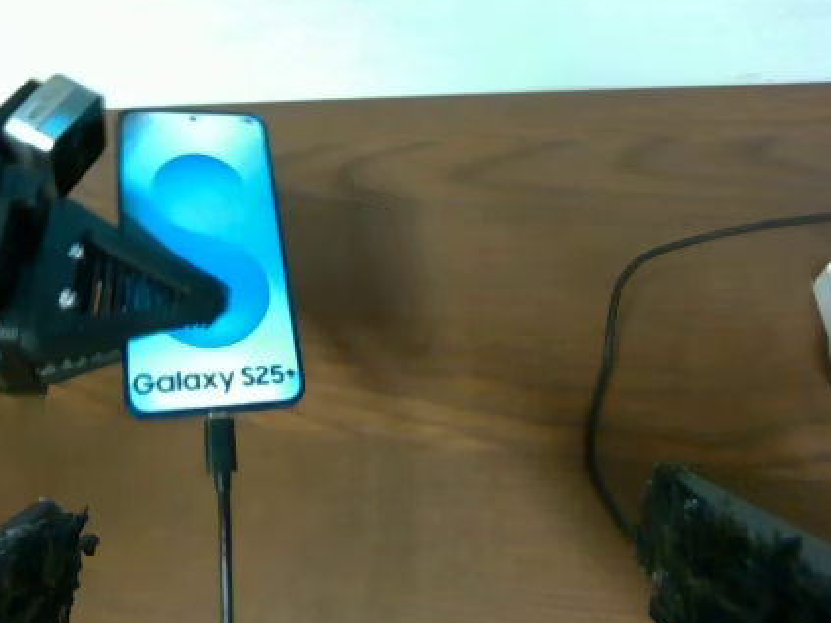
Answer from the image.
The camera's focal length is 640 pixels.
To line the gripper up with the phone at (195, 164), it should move 67 mm to the left and 7 mm up.
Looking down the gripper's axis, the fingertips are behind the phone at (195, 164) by 236 mm.
